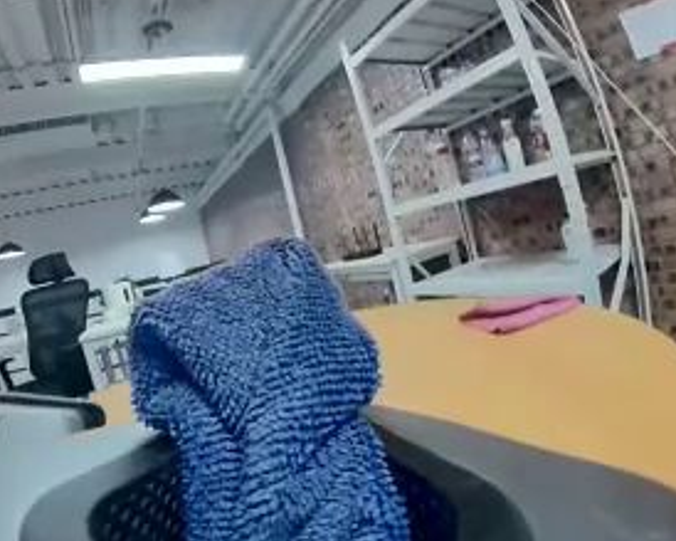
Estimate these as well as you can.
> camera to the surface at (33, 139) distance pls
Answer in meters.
Roughly 2.858 m
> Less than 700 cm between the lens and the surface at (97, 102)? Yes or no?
Yes
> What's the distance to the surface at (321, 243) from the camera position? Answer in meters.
Roughly 3.824 m
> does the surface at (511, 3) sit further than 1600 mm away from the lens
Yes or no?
No
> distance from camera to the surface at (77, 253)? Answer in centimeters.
Roughly 420.4 cm
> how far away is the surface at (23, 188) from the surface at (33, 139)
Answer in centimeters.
Roughly 142.8 cm
